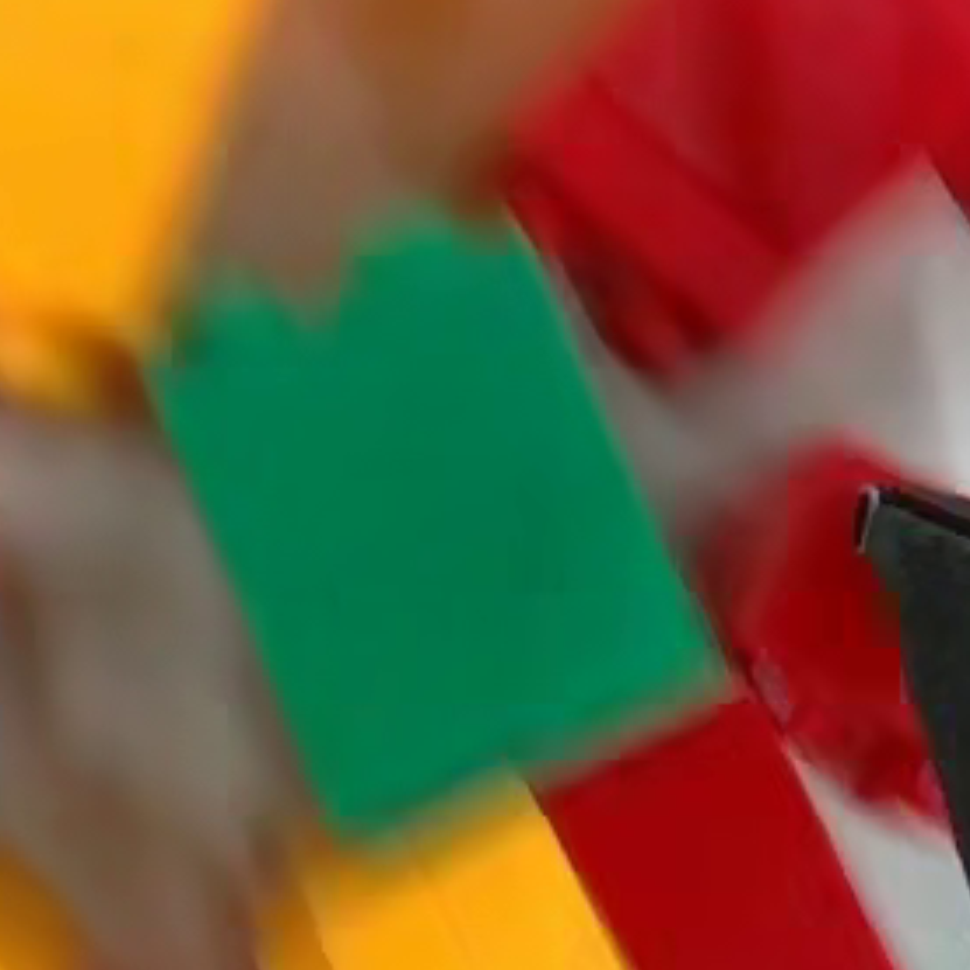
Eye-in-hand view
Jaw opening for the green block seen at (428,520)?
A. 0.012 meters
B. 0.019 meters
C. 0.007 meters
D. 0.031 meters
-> D. 0.031 meters
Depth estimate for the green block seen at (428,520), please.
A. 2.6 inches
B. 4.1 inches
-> B. 4.1 inches
